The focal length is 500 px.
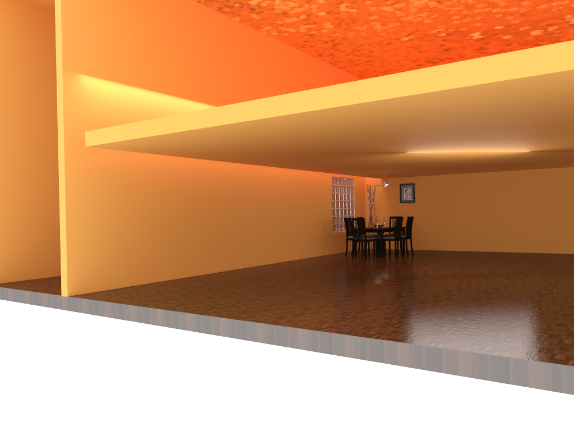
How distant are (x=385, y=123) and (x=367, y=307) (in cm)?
174

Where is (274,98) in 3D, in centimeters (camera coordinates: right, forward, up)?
(-10, 408, 96)

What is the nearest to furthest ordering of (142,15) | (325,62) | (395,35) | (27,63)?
(142,15), (27,63), (395,35), (325,62)

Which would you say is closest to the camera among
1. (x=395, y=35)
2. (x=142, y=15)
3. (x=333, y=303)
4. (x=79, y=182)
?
(x=333, y=303)

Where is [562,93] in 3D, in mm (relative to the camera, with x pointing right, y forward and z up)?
(1916, 3458, 848)

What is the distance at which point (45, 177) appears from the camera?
7702mm

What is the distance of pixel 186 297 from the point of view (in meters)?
5.60

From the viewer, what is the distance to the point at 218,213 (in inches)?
314

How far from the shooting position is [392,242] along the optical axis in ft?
39.4

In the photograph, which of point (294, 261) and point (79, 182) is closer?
point (79, 182)

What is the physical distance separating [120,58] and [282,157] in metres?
2.52

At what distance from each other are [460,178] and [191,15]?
674 centimetres

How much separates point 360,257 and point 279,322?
6.05 m

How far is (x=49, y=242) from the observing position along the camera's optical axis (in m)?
7.75

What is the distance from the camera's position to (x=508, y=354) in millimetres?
3147

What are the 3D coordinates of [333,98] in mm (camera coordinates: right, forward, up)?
(354, 3760, 884)

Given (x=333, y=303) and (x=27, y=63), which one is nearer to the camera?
(x=333, y=303)

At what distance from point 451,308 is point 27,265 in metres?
6.12

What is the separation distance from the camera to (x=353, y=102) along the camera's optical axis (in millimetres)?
3664

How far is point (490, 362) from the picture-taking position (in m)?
3.15

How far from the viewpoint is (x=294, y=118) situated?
415 centimetres

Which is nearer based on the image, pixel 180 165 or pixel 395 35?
pixel 180 165

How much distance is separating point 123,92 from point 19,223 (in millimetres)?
2660
